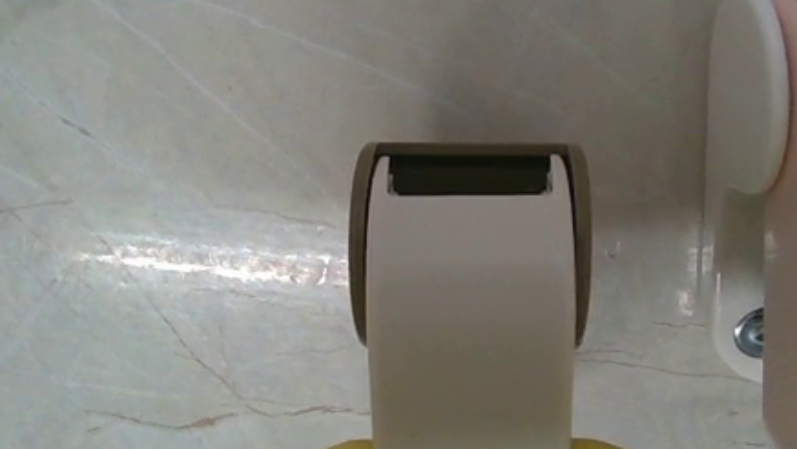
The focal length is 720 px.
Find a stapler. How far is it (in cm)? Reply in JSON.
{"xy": [469, 298], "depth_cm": 7.6}
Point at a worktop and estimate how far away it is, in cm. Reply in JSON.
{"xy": [121, 42], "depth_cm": 10.5}
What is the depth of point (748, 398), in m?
0.129
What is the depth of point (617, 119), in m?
0.106
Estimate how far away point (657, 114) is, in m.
0.106
